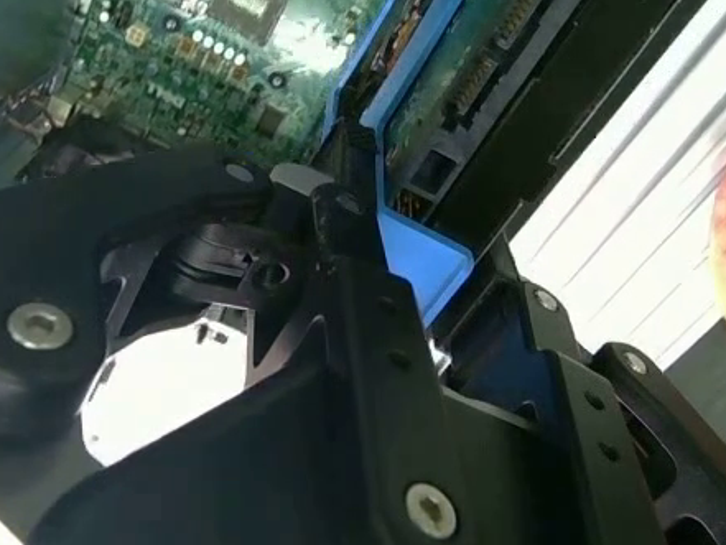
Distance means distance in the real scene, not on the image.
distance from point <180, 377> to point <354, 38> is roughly 35.3 cm
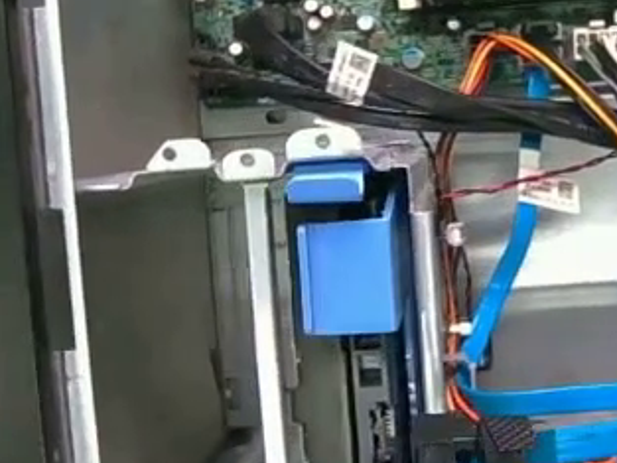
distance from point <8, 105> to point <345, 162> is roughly 7.3 cm
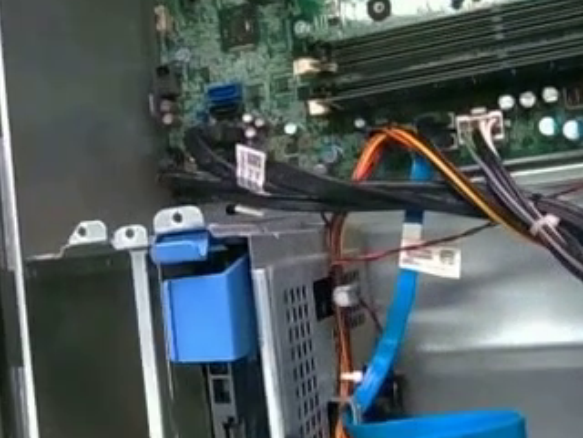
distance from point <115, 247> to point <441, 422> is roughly 11.1 cm
